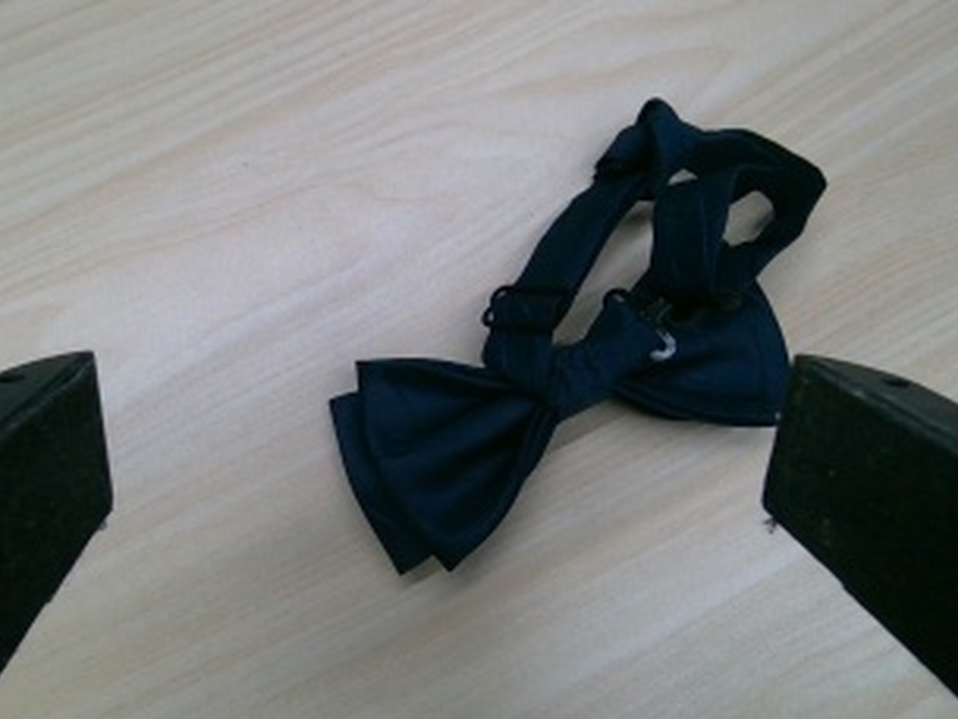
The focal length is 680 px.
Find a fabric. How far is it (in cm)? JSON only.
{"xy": [441, 425], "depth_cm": 17.5}
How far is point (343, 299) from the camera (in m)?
0.193
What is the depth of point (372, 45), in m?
0.213
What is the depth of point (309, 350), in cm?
19.0
